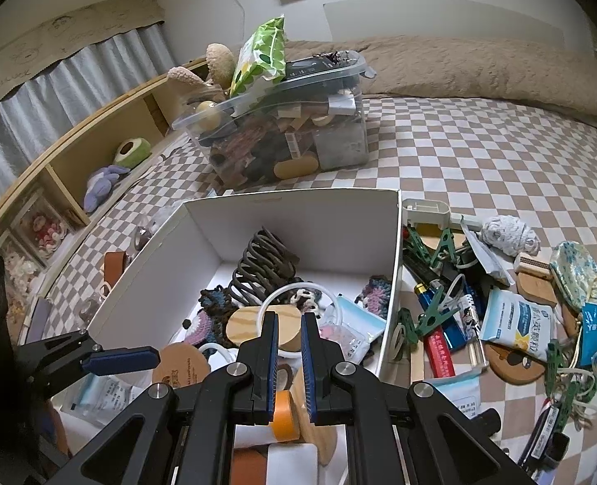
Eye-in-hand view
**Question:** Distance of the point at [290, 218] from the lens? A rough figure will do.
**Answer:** about 26 cm

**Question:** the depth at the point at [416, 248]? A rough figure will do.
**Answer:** about 28 cm

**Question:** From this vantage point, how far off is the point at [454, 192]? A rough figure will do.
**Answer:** about 35 cm

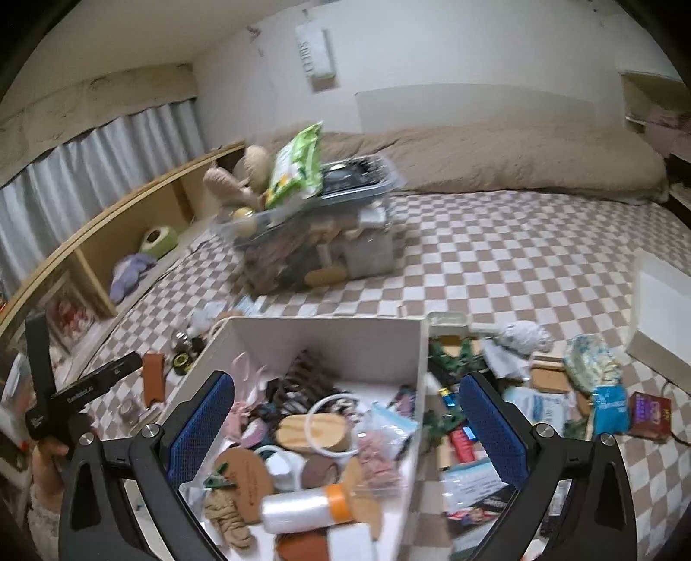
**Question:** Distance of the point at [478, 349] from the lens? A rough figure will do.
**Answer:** about 33 cm

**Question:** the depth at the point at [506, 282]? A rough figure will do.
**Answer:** about 44 cm

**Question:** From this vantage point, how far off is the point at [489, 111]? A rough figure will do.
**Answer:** about 82 cm

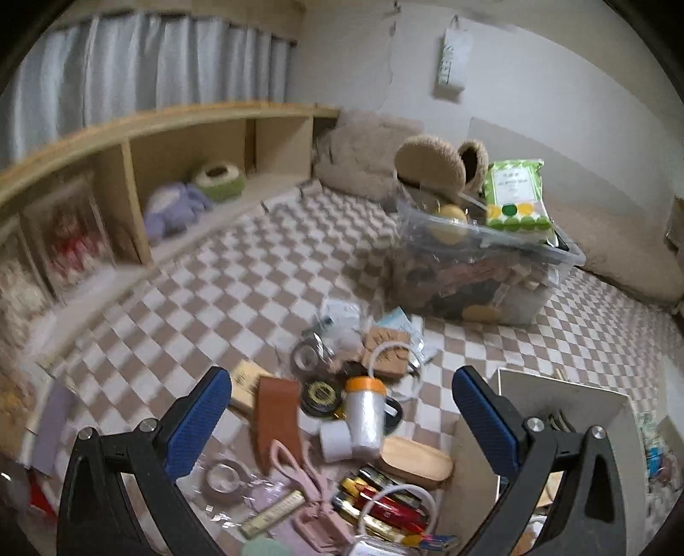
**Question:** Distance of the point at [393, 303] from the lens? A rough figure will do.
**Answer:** about 47 cm

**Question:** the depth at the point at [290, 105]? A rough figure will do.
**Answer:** about 65 cm

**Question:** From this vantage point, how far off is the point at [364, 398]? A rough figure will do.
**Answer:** about 26 cm

